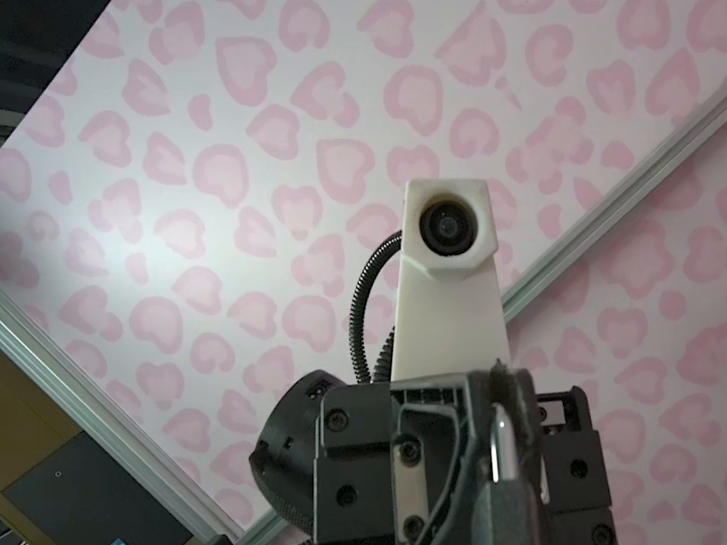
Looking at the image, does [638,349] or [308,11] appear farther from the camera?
[308,11]

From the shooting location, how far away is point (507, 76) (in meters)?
0.61

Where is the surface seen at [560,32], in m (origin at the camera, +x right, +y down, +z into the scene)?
(0.222, -0.252, 0.583)

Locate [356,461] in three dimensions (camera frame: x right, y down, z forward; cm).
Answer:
(-0.2, 6.1, 18.0)

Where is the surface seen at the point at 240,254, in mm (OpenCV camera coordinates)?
(-142, -16, 734)

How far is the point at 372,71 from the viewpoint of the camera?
657mm

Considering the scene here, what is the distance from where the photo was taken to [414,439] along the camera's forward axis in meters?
0.16

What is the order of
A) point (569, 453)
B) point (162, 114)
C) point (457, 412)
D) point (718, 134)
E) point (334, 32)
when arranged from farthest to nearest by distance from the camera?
1. point (162, 114)
2. point (334, 32)
3. point (718, 134)
4. point (569, 453)
5. point (457, 412)

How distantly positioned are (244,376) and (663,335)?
1.803 feet

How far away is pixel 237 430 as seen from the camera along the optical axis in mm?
762

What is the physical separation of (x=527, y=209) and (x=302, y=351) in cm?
33.7

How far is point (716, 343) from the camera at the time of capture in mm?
551

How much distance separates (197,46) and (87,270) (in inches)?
11.83

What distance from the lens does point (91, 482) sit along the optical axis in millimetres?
886

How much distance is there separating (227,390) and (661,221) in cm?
59.7

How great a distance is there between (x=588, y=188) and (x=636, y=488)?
14.69 inches

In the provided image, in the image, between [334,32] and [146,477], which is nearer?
[334,32]

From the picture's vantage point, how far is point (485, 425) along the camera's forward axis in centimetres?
10.2

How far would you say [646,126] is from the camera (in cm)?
56.0

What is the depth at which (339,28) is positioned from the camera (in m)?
0.66

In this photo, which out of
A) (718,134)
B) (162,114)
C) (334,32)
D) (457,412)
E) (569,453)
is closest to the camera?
(457,412)

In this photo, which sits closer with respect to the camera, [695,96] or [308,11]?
[695,96]

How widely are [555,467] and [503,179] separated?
48.9 centimetres
